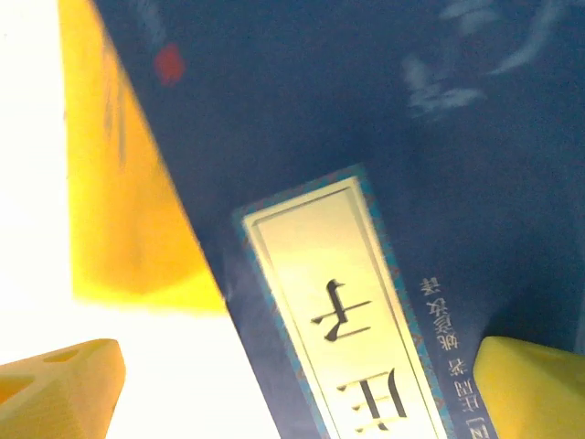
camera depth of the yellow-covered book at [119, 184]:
10.6 centimetres.
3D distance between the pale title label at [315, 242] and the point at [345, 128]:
2.8 centimetres.
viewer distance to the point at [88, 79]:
10.3 centimetres.
